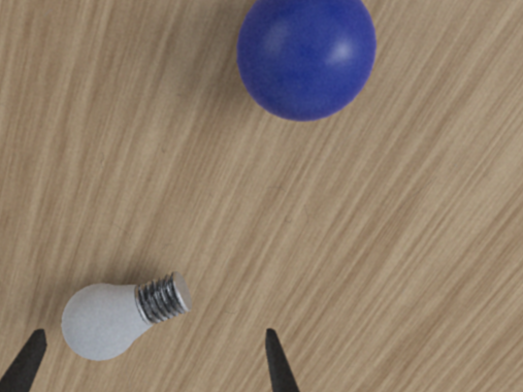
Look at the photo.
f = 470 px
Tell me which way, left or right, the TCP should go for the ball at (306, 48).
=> Right.
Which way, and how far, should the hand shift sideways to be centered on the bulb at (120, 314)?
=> 1.6 centimetres left.
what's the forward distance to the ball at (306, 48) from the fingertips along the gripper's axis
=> Roughly 1.0 centimetres.
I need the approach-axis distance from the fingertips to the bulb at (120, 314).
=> Roughly 2.7 centimetres.
